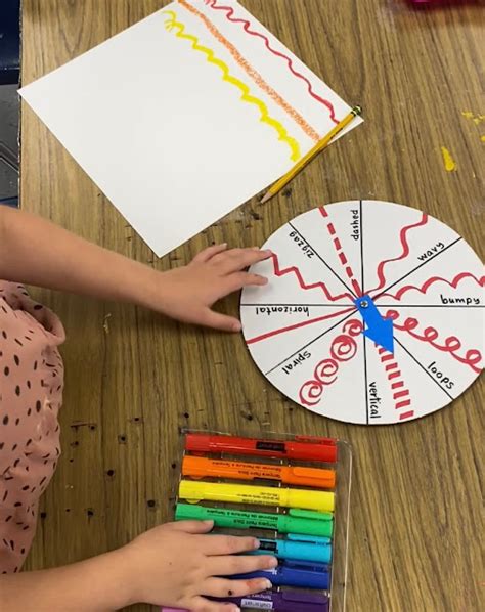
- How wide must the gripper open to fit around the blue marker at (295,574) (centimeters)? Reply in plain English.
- 2.0 cm
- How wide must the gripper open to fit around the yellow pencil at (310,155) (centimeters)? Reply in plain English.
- 0.8 cm
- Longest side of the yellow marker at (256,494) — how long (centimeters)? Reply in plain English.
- Maybe 13.0 cm.
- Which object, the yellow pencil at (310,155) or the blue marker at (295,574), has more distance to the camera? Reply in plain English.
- Probably the yellow pencil.
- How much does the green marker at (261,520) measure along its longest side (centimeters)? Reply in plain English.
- Looks like 13.2 cm.
